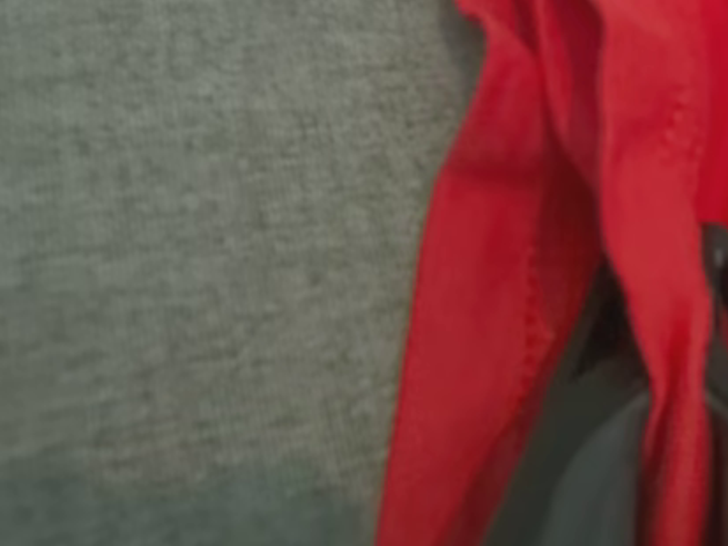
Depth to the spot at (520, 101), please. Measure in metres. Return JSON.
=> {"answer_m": 0.089}
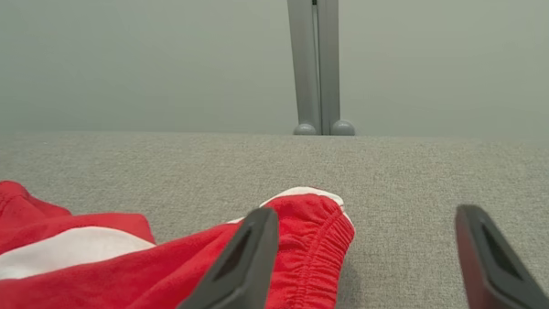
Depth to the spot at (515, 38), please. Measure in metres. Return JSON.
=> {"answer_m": 0.595}
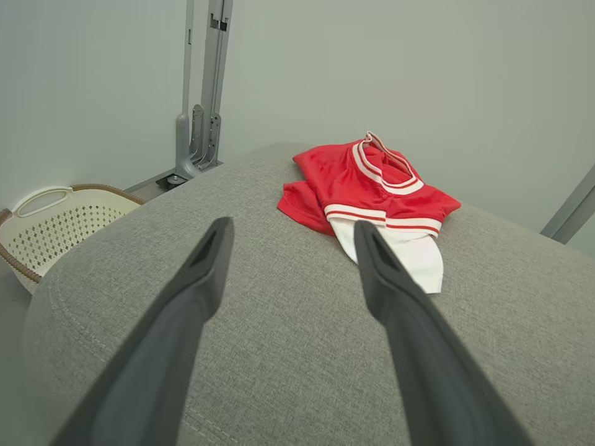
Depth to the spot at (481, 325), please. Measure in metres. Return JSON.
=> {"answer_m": 0.251}
